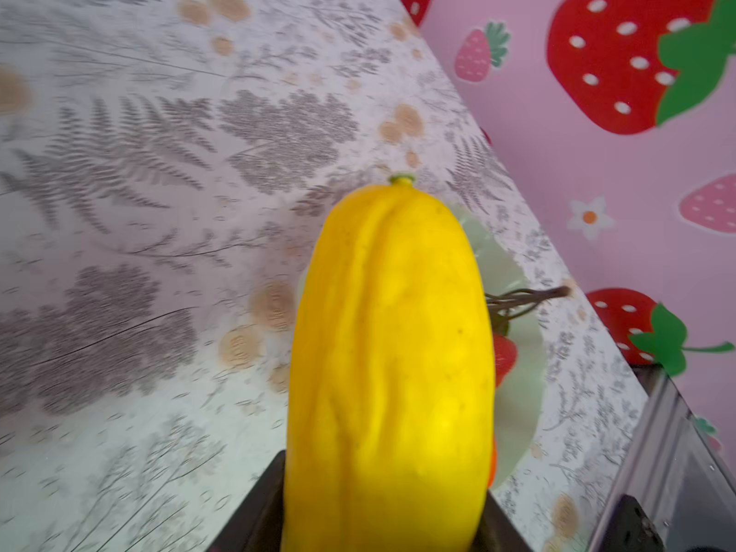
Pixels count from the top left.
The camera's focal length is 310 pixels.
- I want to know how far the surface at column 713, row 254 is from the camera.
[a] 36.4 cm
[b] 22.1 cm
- a
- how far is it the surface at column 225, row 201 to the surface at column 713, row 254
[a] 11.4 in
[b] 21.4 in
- b
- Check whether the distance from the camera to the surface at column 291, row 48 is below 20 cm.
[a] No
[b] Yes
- a
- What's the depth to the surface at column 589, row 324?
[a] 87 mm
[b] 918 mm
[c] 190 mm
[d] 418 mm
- d
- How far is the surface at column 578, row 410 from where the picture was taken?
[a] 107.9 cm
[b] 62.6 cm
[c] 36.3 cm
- c
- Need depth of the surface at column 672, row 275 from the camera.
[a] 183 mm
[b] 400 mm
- b
